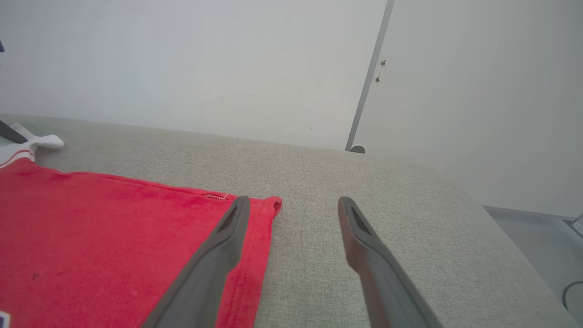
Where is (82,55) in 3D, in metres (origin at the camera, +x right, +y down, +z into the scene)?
(-0.468, -0.282, 0.478)

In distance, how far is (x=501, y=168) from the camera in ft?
2.19

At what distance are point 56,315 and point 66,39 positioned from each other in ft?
2.02

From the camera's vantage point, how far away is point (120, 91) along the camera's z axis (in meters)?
0.53

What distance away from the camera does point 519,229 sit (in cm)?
78.5

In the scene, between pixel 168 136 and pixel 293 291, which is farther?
pixel 168 136

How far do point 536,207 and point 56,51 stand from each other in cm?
148.1

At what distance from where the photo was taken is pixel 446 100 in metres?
0.56

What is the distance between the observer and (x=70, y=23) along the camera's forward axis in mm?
442

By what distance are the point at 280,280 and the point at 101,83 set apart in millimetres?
636

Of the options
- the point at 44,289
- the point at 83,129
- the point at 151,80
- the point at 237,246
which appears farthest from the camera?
the point at 151,80

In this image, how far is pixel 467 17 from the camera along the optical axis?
0.46m

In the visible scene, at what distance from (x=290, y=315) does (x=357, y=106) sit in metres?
0.49

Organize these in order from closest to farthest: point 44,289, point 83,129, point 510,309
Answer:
1. point 44,289
2. point 510,309
3. point 83,129

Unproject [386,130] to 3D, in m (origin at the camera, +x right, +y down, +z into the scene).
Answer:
(0.260, -0.140, 0.619)

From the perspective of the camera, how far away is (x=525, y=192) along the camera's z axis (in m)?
0.72

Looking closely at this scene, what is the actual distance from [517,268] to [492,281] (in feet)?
0.15

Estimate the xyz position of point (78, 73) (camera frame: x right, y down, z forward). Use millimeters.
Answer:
(-498, -252, 500)

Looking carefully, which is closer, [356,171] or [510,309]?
[510,309]

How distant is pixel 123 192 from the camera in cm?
21.5

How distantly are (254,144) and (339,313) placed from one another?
278mm

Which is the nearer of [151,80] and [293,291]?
[293,291]

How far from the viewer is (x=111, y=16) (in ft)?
1.43
